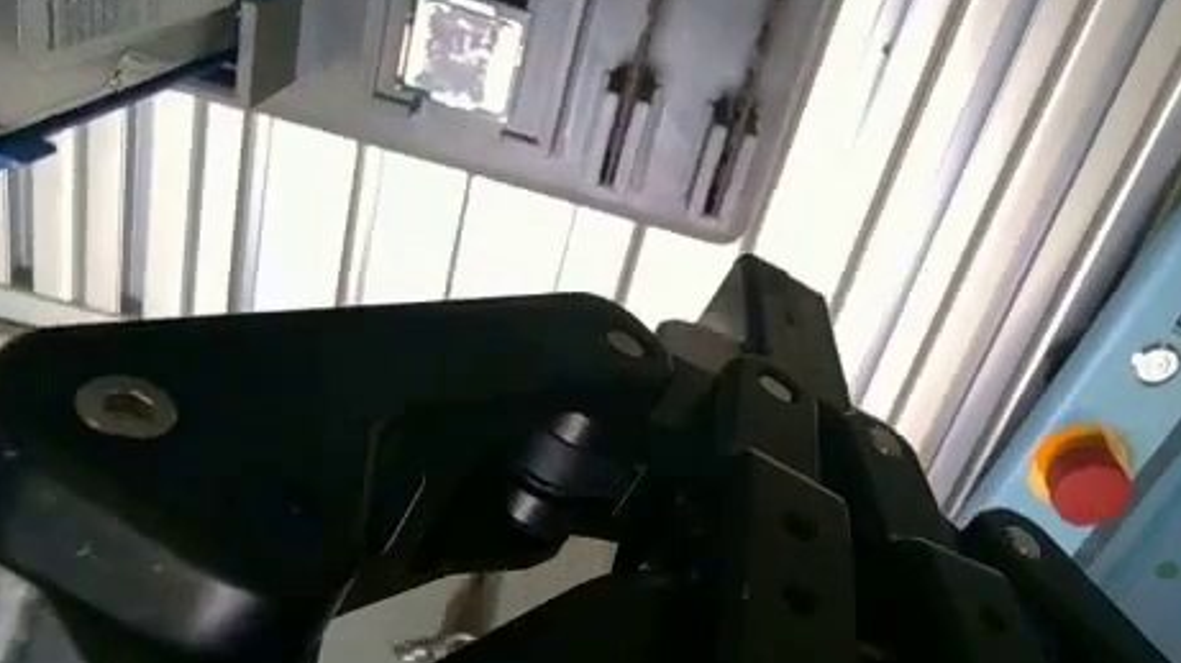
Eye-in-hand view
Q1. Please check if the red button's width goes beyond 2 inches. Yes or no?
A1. No.

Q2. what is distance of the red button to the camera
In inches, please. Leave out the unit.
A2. 14.2

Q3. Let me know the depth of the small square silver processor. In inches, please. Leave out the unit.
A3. 12.6

